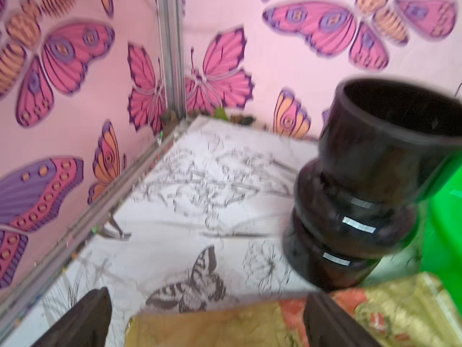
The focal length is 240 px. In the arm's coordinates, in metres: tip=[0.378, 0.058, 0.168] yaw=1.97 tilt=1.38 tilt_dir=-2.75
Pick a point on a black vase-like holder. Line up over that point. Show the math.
Black vase-like holder: at (372, 186)
Going straight down, the gripper lands: below the picture
Error right in the picture ≈ 0.112 m
Error up in the picture ≈ 0.079 m
Picture right, in the arm's axes = (cos(yaw), sin(yaw)) = (cos(1.97), sin(1.97)) = (-0.389, 0.921)
Picture up, in the arm's axes = (-sin(yaw), cos(yaw)) = (-0.921, -0.389)
Move = error right × picture right + error up × picture up = 0.112 × (-0.389, 0.921) + 0.079 × (-0.921, -0.389) = (-0.116, 0.072) m
Goal = tip + move = (0.378, 0.058) + (-0.116, 0.072) = (0.262, 0.130) m
Length of the move = √((-0.116)² + 0.072²) = 0.137 m
Lined up already (within 0.02 m)? 0.137 ≥ 0.02, so no
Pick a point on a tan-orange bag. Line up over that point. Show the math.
Tan-orange bag: at (210, 344)
Going straight down, the gripper lands: below the picture
Error right in the picture ≈ 0.005 m
Error up in the picture ≈ 0.029 m
Picture right, in the arm's axes = (cos(yaw), sin(yaw)) = (cos(1.97), sin(1.97)) = (-0.389, 0.921)
Picture up, in the arm's axes = (-sin(yaw), cos(yaw)) = (-0.921, -0.389)
Move = error right × picture right + error up × picture up = 0.005 × (-0.389, 0.921) + 0.029 × (-0.921, -0.389) = (-0.029, -0.007) m
Goal = tip + move = (0.378, 0.058) + (-0.029, -0.007) = (0.349, 0.051) m
Length of the move = √((-0.029)² + (-0.007)²) = 0.030 m
Lined up already (within 0.02 m)? 0.030 ≥ 0.02, so no
